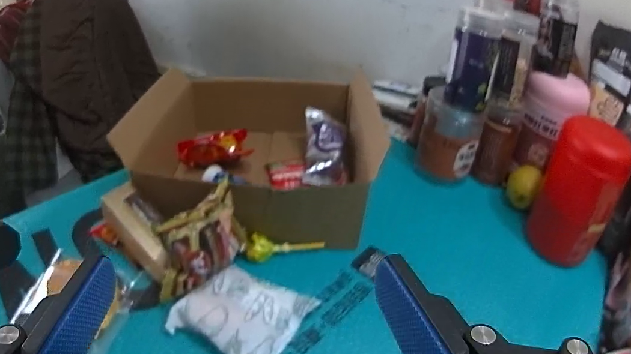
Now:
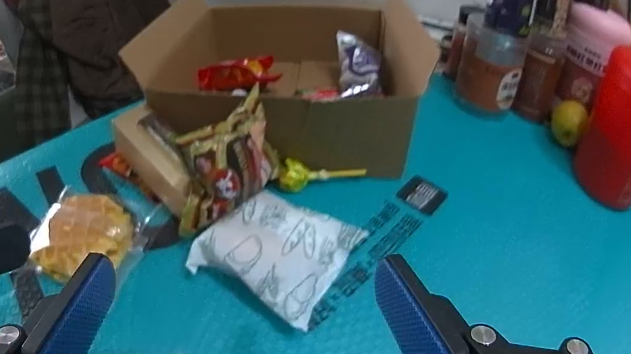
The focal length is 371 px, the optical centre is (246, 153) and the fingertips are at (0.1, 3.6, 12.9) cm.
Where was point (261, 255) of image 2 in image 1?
[227, 321]
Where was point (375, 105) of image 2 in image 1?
[331, 191]
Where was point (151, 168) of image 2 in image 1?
[135, 242]
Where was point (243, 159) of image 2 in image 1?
[212, 242]
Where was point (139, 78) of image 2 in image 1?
[123, 160]
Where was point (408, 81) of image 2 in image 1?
[365, 163]
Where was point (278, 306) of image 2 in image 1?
out of view
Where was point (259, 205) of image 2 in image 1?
[227, 279]
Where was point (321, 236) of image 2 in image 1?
[278, 306]
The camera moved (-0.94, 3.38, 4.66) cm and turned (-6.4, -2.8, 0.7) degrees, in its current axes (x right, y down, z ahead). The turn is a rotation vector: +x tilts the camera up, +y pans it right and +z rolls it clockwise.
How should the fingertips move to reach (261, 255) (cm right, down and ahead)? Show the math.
In image 1: (227, 321)
Lens distortion: too large to triangulate
Estimated depth ~ 22.6 cm
Right of the camera ~ 0.9 cm
Down from the camera ~ 6.4 cm
Offset = (right, down, depth) - fingertips = (0.9, 6.4, 22.6) - (0.1, 3.6, 12.9) = (0.8, 2.8, 9.7) cm
If I closed now, would that point be between the fingertips? no
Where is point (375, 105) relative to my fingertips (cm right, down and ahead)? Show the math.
In image 1: (331, 191)
Lens distortion: too large to triangulate
Estimated depth ~ 27.0 cm
Right of the camera ~ 9.9 cm
Down from the camera ~ -3.7 cm
Offset = (right, down, depth) - fingertips = (9.9, -3.7, 27.0) - (0.1, 3.6, 12.9) = (9.8, -7.3, 14.1) cm
If I closed now, would that point be between the fingertips? no
